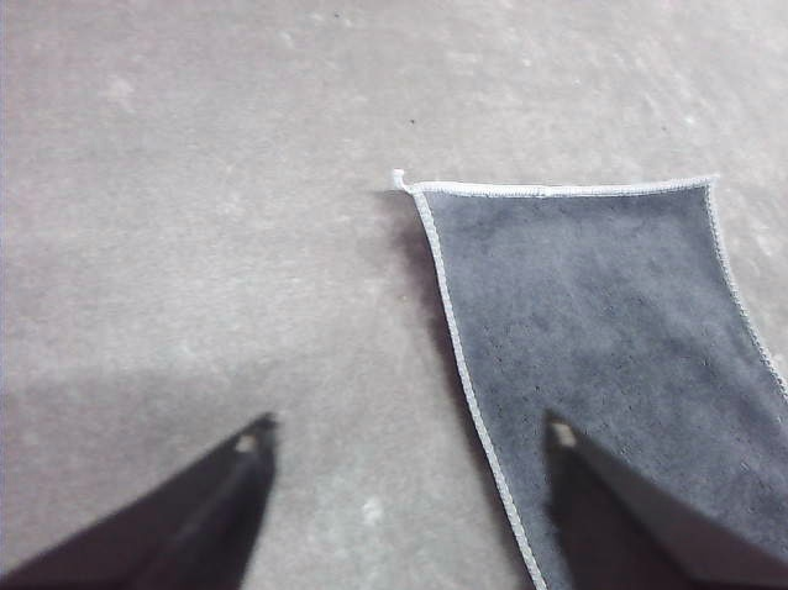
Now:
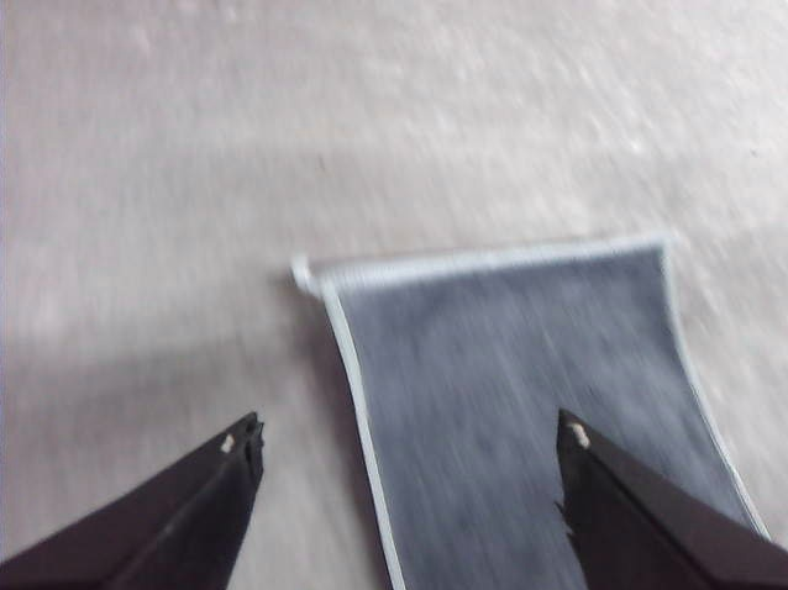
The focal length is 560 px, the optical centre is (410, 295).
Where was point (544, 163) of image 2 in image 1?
[599, 129]
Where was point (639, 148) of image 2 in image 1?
[693, 122]
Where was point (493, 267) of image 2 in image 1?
[551, 201]
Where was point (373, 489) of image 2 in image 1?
[452, 337]
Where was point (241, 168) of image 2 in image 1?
[356, 122]
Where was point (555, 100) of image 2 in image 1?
[610, 82]
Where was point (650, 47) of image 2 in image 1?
[706, 42]
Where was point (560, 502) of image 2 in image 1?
[607, 374]
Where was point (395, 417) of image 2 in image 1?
[469, 294]
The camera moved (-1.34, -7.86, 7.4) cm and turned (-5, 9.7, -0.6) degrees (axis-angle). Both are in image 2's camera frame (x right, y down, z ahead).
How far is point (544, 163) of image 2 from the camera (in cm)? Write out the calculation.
Match in image 1: (599, 129)
Lens distortion: small
Without the rotation = (599, 129) rotated by (5, -9.7, 0.6) degrees = (504, 84)
Parallax in y = 84 − 163 = -79 px
Pixels from centre = 84 − 295 = -211 px
Depth = (focal length × move down − pixels from centre × move ahead) ÷ parallax = (560 × (-7.86) − (-211) × 7.4) ÷ (-79) = (-4401.6 − (-1561.4)) ÷ (-79) = -2840.2 ÷ (-79) = 36.0 cm
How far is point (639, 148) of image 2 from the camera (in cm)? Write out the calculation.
Match in image 1: (693, 122)
Lens distortion: small
Without the rotation = (693, 122) rotated by (5, -9.7, 0.6) degrees = (591, 83)
Parallax in y = 83 − 148 = -65 px
Pixels from centre = 83 − 295 = -212 px
Depth = (focal length × move down − pixels from centre × move ahead) ÷ parallax = (560 × (-7.86) − (-212) × 7.4) ÷ (-65) = (-4401.6 − (-1568.8)) ÷ (-65) = -2832.8 ÷ (-65) = 43.6 cm
